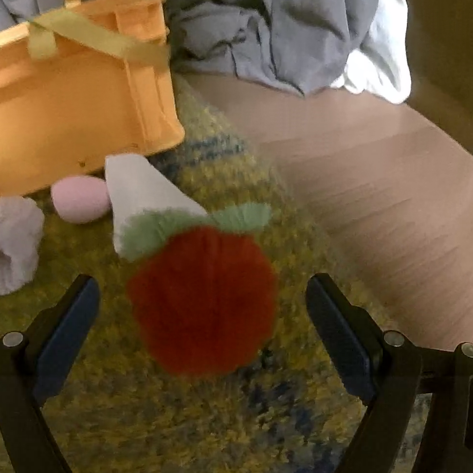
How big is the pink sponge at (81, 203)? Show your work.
Actual span ≈ 3.6 cm
Edge pixels: (77, 176), (84, 223)
Span in the image = √((84 − 77)² + (223 − 176)²) = 48 px
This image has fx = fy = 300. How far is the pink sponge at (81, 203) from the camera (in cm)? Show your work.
Depth = focal length × actual span ÷ span in the image = 300 × 3.6 ÷ 48 = 22.5 cm
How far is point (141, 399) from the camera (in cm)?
12.8
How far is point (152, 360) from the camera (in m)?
0.145
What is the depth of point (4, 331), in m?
0.157
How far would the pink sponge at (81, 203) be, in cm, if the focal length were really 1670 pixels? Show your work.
Depth = focal length × actual span ÷ span in the image = 1670 × 3.6 ÷ 48 = 125.2 cm
